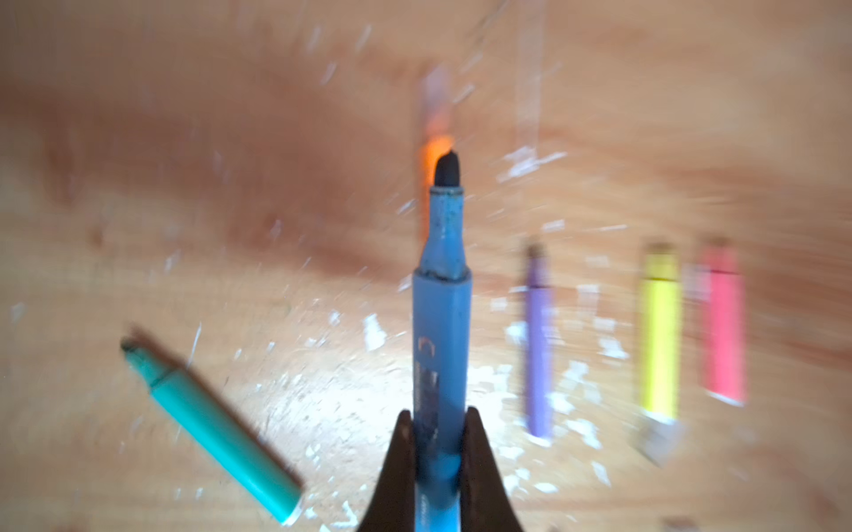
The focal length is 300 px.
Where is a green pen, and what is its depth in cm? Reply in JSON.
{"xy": [179, 394], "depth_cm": 14.6}
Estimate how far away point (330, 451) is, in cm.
17.6
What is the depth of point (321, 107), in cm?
16.4
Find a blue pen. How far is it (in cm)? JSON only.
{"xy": [442, 279], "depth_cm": 6.5}
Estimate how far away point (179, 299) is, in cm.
15.4
